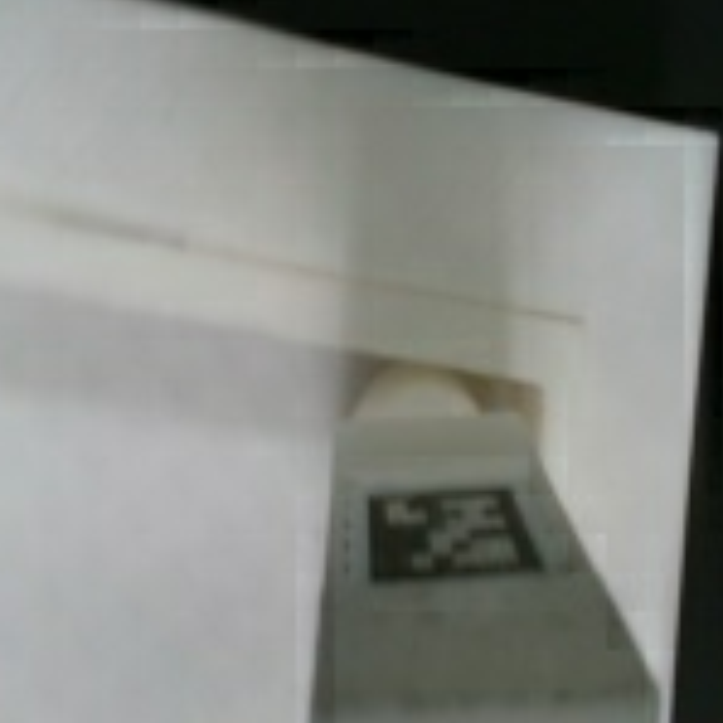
distance camera to the spot at pixel x=206, y=710	6 inches
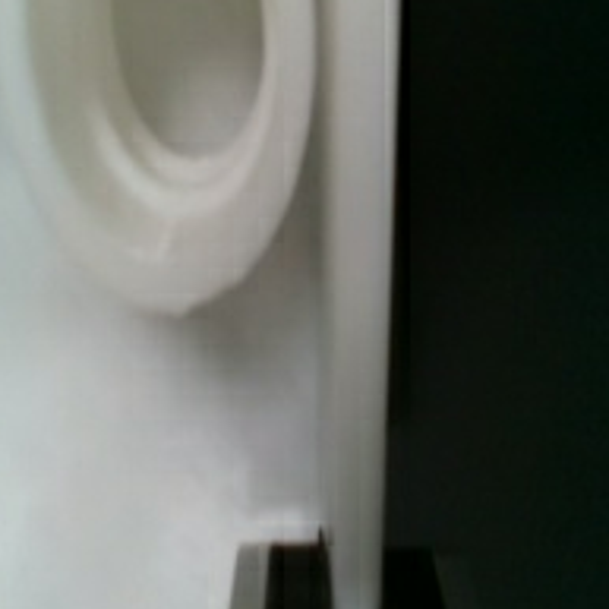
distance camera to the spot at pixel x=531, y=465	4 inches
